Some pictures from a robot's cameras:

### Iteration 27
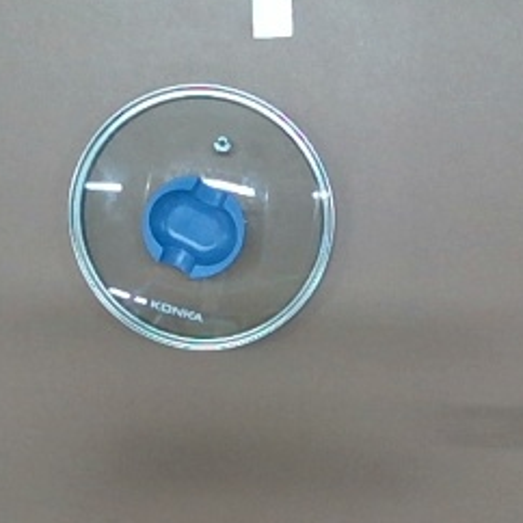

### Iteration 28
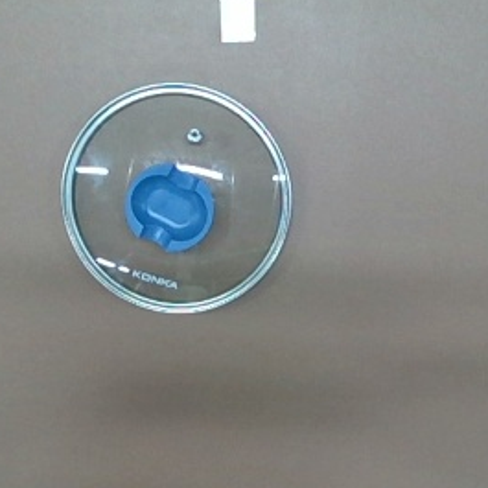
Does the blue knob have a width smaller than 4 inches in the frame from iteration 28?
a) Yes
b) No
a)
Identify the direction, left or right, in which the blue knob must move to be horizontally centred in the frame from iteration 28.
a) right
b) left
a)
